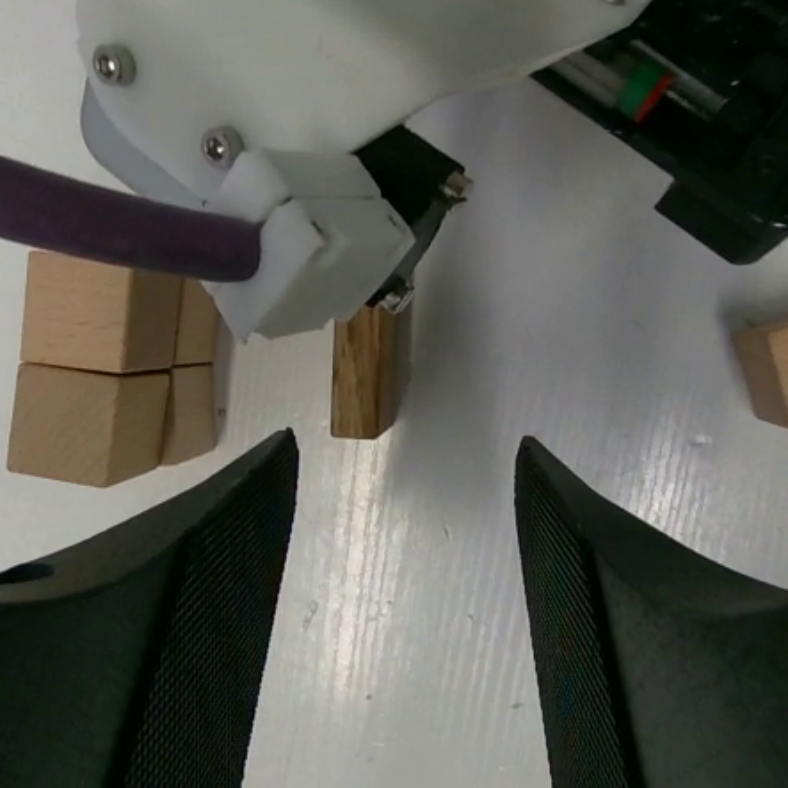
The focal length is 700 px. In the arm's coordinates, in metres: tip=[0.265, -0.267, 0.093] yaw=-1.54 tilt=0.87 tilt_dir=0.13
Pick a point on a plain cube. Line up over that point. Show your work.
Plain cube: pixel (86, 427)
Where the gripper would land: (443, 413)
Gap right in the picture ≈ -0.090 m
Gap up in the picture ≈ 0.000 m
Picture right, in the arm's axes = (cos(yaw), sin(yaw)) = (cos(-1.54), sin(-1.54)) = (0.031, -1.000)
Picture up, in the arm's axes = (-sin(yaw), cos(yaw)) = (1.000, 0.031)
Move = gap right × picture right + gap up × picture up = -0.090 × (0.031, -1.000) + 0.000 × (1.000, 0.031) = (-0.003, 0.090) m
New position = tip + move = (0.265, -0.267) + (-0.003, 0.090) = (0.262, -0.177) m
Length of the move = √((-0.003)² + 0.090²) = 0.090 m
Lined up before moving (within 0.02 m)? 0.090 ≥ 0.02, so no
